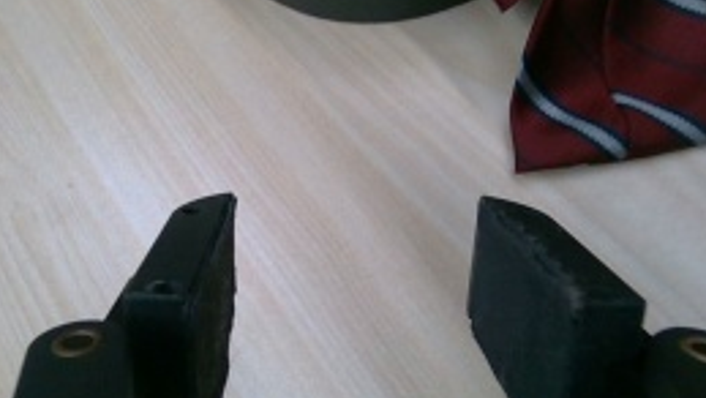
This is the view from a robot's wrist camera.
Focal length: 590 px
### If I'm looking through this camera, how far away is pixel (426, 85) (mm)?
201 mm.

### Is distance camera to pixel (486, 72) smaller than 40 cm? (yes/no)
Yes.

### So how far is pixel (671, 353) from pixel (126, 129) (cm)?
19.6 cm.

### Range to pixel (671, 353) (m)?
0.069 m.

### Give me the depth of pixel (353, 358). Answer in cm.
18.6 cm.

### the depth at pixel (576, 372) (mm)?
73 mm.

